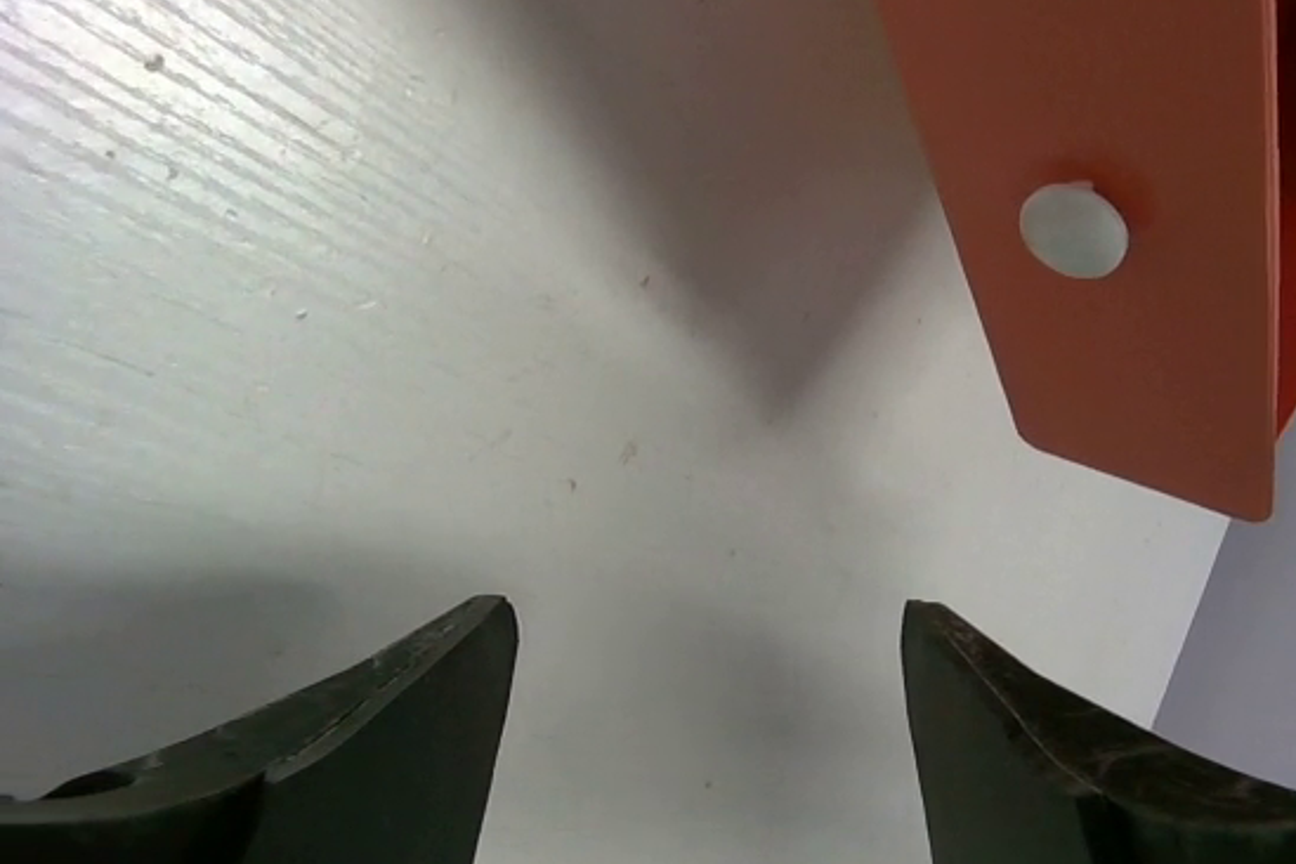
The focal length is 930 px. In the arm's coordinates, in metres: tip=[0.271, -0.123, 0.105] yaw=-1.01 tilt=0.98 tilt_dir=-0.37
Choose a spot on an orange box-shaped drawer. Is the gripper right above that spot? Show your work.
Orange box-shaped drawer: pixel (1231, 119)
Spot straight below the gripper: (401, 496)
Gap right in the picture ~ 0.074 m
Gap up in the picture ~ 0.075 m
Picture right, in the arm's axes = (cos(yaw), sin(yaw)) = (cos(-1.01), sin(-1.01)) = (0.532, -0.847)
Picture up, in the arm's axes = (-sin(yaw), cos(yaw)) = (0.847, 0.532)
Move = gap right * picture right + gap up * picture up = 0.074 * (0.532, -0.847) + 0.075 * (0.847, 0.532) = (0.103, -0.023) m
Goal = tip + move = (0.271, -0.123) + (0.103, -0.023) = (0.374, -0.146) m
Distance to move = sqrt(0.103**2 + (-0.023)**2) = 0.106 m
Lined up (within 0.02 m)? 0.106 >= 0.02, so no
